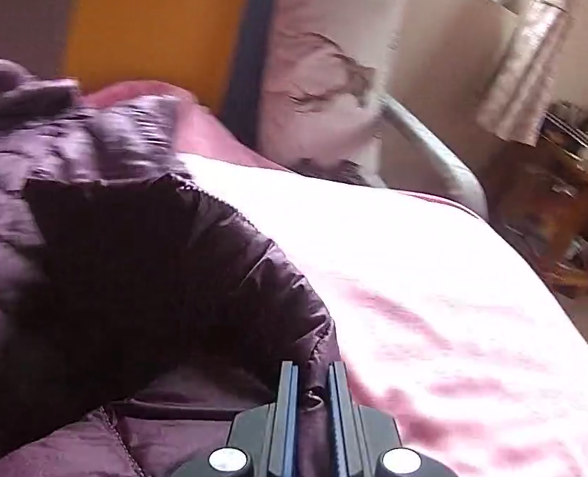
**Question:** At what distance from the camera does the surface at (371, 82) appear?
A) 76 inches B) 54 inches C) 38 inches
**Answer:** C

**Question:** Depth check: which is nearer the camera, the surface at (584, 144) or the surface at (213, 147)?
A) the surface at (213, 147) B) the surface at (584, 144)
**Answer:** A

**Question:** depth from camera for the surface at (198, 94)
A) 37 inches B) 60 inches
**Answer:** A

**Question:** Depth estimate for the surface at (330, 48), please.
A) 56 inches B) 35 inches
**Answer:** B

